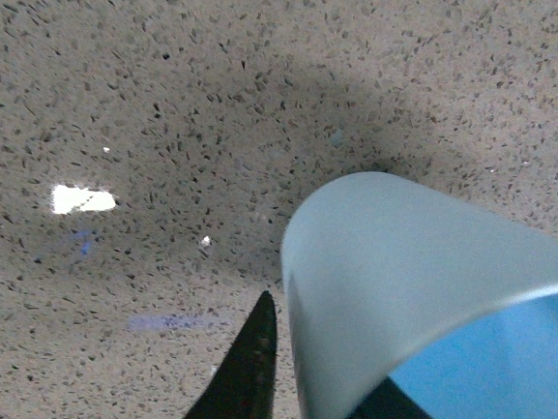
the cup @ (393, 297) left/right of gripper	right
